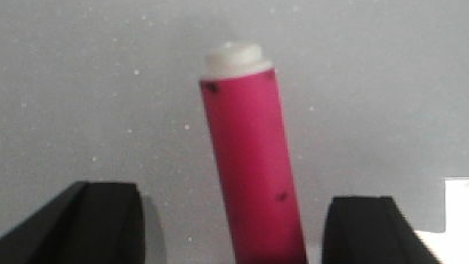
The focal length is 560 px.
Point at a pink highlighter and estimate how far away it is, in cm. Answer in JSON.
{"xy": [240, 88], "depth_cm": 10.6}
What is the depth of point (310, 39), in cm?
12.2
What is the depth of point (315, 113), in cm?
12.5
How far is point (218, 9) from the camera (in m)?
0.121
